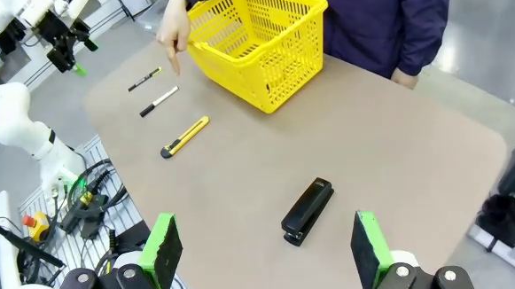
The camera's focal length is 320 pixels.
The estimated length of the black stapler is 4.7 inches.
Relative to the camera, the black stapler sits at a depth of 19.4 inches.
